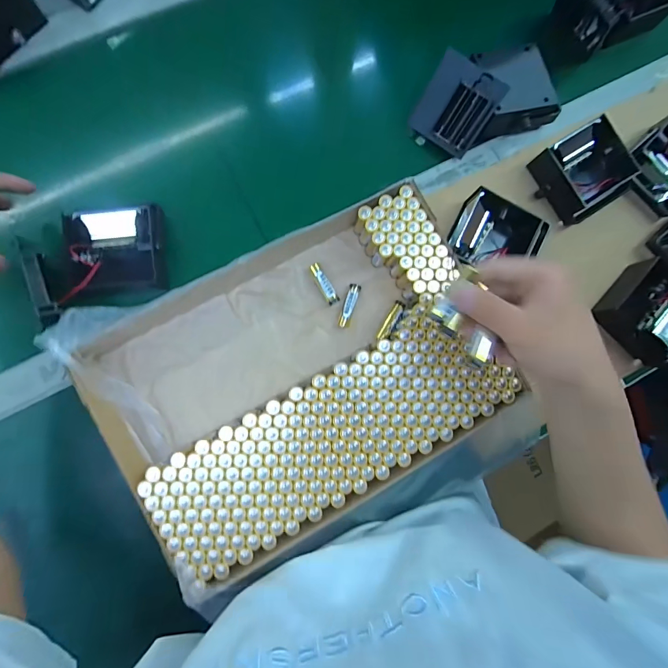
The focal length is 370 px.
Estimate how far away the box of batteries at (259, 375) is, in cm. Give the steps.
Endpoints: (110, 448), (458, 261)
Physical size ≈ 41.0 cm
Apparent size = √((458 − 110)² + (448 − 261)²) = 395 px
Distance = focal length × physical size ÷ apparent size = 370 × 41.0 ÷ 395 = 38.4 cm
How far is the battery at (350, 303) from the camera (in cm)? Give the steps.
Endpoints: (357, 284), (341, 328)
Physical size ≈ 5.1 cm
Apparent size = √((357 − 341)² + (328 − 284)²) = 47 px
Distance = focal length × physical size ÷ apparent size = 370 × 5.1 ÷ 47 = 40.1 cm
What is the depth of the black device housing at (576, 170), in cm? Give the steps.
Endpoints: (536, 197), (621, 140)
Physical size ≈ 11.9 cm
Apparent size = √((621 − 536)² + (197 − 140)²) = 102 px
Distance = focal length × physical size ÷ apparent size = 370 × 11.9 ÷ 102 = 43.2 cm
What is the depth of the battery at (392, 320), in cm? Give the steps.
Endpoints: (402, 302), (379, 340)
Physical size ≈ 4.9 cm
Apparent size = √((402 − 379)² + (340 − 302)²) = 44 px
Distance = focal length × physical size ÷ apparent size = 370 × 4.9 ÷ 44 = 41.2 cm
